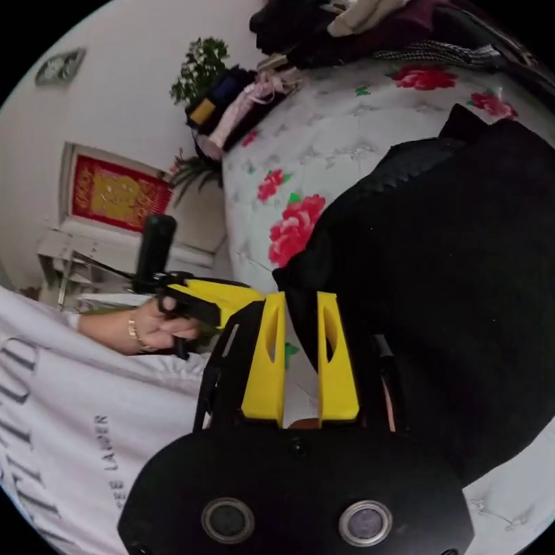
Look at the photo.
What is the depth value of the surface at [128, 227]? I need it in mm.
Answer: Roughly 1559mm.
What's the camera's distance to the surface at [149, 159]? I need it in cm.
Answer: It's roughly 112.2cm from the lens.
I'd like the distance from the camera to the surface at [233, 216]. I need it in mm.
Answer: Close to 449mm.
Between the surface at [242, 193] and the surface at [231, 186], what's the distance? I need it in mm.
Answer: It comes to 92mm.
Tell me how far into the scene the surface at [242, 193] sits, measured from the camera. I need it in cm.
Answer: It's 44.5cm away.
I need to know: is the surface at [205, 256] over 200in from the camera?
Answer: No.
